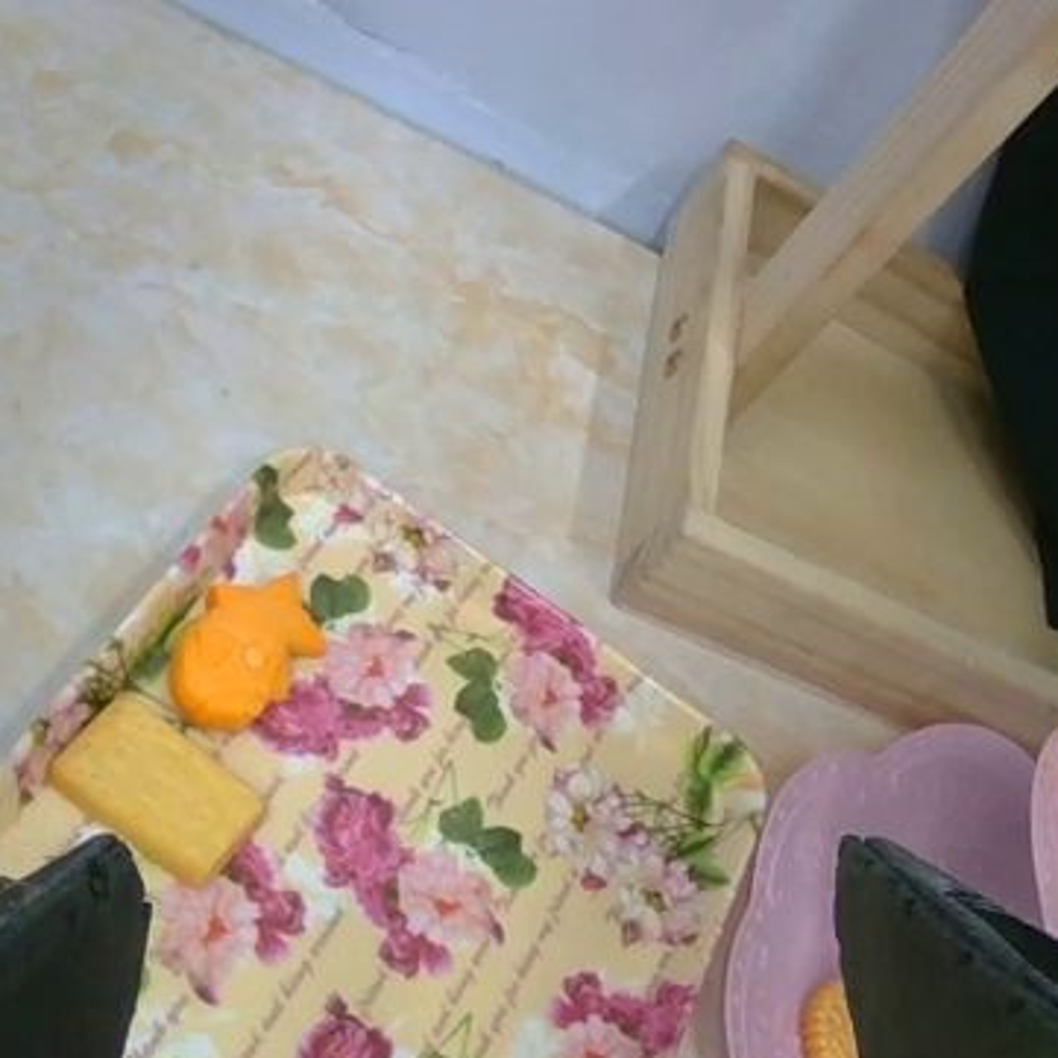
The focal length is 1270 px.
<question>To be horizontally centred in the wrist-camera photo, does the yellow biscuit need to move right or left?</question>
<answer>right</answer>
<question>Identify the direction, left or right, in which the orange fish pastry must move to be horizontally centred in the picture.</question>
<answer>right</answer>
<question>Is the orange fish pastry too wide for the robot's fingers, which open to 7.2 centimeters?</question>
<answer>No.</answer>
